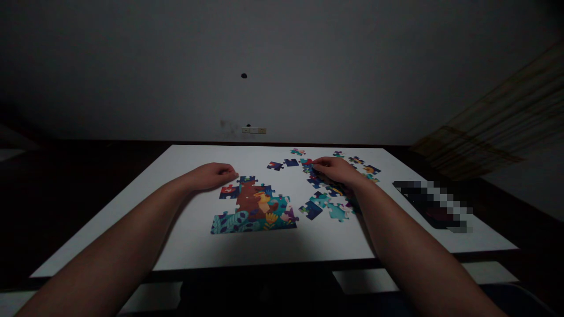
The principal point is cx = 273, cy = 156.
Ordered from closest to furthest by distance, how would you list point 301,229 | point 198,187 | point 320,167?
point 301,229 < point 198,187 < point 320,167

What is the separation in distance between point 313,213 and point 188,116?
1364mm

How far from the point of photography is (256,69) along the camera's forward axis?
3.262ft

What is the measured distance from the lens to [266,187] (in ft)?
1.251

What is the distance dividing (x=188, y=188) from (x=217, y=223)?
0.385 ft

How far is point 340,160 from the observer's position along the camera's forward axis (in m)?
0.375

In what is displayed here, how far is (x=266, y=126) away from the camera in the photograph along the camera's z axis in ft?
4.528

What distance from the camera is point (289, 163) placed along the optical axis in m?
0.476

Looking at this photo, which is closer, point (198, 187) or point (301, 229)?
point (301, 229)

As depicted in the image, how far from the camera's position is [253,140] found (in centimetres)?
158.4

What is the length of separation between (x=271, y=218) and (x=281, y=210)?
0.034 m

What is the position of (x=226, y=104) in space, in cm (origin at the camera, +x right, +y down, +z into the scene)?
(-40.9, -60.5, 118.4)

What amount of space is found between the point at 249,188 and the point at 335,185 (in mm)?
252

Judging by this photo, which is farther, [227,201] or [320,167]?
[320,167]

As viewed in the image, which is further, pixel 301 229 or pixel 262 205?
pixel 262 205

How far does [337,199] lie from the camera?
0.363 metres

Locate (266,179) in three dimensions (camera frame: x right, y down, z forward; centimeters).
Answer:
(-1.9, 9.1, 40.5)

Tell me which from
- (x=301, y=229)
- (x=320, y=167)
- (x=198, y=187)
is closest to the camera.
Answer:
(x=301, y=229)

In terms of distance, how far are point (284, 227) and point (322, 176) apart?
22.3 centimetres

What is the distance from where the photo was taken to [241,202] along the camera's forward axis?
0.339 meters

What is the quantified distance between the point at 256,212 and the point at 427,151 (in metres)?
2.319

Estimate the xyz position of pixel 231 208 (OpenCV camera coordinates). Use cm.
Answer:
(-9.8, 16.2, 32.4)

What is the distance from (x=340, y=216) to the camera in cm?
32.3
